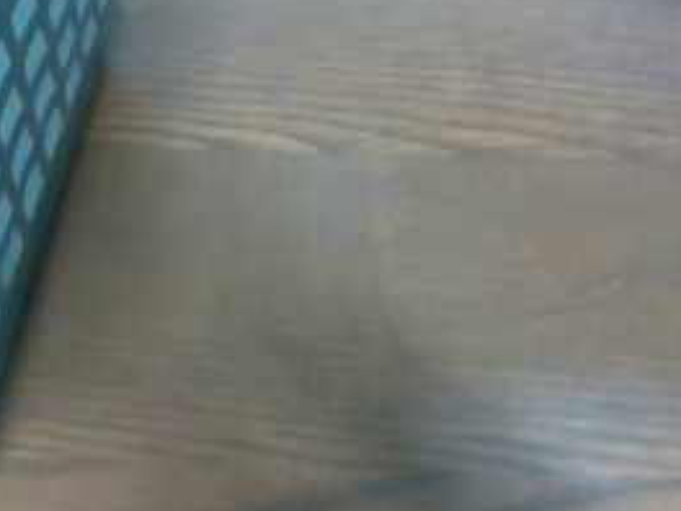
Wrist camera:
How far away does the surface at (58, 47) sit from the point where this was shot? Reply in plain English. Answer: Measured from the camera, the surface at (58, 47) is 389 millimeters away.
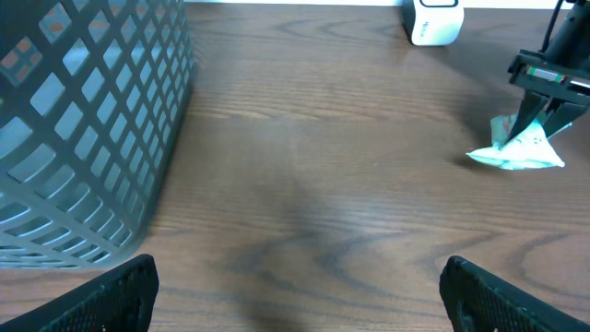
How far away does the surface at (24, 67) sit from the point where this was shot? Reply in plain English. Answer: Measured from the camera, the surface at (24, 67) is 156 millimeters away.
